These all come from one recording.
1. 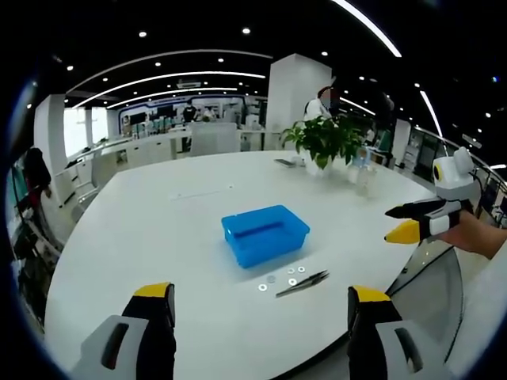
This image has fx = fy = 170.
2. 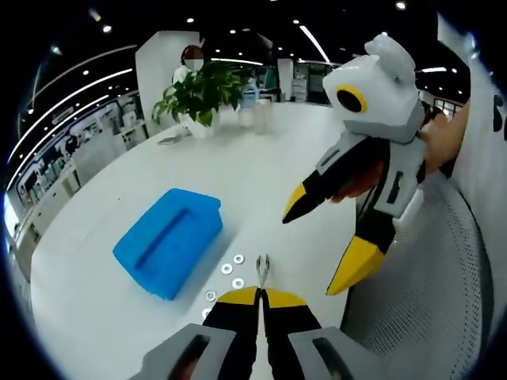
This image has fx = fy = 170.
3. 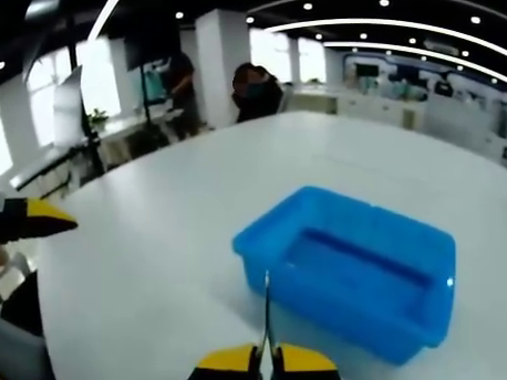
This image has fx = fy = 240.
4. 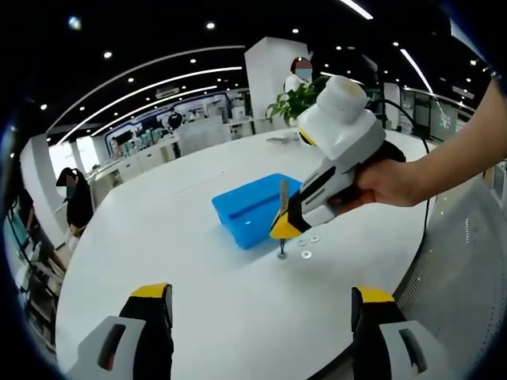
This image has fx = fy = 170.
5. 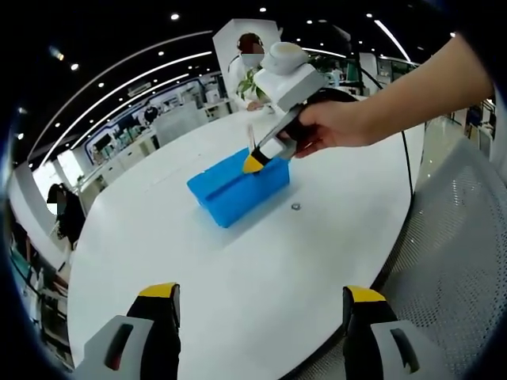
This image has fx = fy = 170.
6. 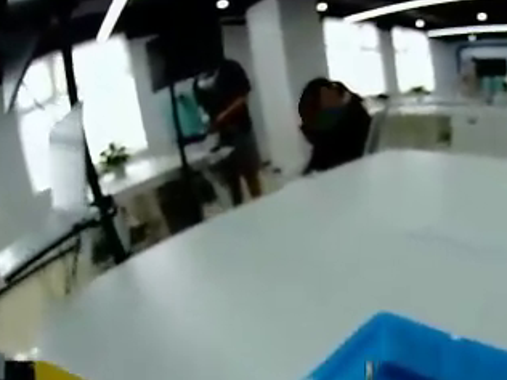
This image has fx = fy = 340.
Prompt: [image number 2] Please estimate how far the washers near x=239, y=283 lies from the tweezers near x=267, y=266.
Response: 46 millimeters.

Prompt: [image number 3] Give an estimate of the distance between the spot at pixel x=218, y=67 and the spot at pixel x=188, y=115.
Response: 1627 millimeters.

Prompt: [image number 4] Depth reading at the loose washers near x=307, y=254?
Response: 239 millimeters.

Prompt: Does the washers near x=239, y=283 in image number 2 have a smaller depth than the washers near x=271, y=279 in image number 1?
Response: Yes.

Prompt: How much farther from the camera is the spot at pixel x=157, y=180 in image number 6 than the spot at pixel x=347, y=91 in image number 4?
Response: 2029 millimeters.

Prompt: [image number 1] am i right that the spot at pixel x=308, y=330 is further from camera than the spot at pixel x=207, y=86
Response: No.

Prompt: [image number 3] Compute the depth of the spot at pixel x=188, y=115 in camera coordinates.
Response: 2328 millimeters.

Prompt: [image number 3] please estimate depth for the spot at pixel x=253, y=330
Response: 161 millimeters.

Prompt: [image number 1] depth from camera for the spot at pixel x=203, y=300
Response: 248 millimeters.

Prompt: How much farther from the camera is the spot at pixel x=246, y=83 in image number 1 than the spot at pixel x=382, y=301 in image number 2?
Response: 3840 millimeters.

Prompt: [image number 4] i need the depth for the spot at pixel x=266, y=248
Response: 266 millimeters.

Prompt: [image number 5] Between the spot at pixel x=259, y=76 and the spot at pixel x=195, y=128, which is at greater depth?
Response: The spot at pixel x=195, y=128.

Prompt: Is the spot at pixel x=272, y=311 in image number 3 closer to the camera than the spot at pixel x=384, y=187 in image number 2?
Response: No.

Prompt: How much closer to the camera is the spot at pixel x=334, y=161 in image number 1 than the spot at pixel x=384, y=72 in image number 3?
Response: 2753 millimeters.

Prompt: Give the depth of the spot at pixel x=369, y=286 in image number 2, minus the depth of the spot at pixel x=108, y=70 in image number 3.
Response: -2922 millimeters.

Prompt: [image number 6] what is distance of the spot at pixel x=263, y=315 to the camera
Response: 388 millimeters.

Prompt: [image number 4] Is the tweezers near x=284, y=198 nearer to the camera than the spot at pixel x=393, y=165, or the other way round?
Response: The spot at pixel x=393, y=165.

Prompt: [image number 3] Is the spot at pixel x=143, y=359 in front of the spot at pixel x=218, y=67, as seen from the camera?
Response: Yes.

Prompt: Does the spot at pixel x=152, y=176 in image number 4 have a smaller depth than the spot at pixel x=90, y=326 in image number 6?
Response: No.

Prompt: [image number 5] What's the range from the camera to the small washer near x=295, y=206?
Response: 269 millimeters.

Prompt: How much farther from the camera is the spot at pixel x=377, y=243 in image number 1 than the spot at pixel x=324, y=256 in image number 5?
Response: 204 millimeters.

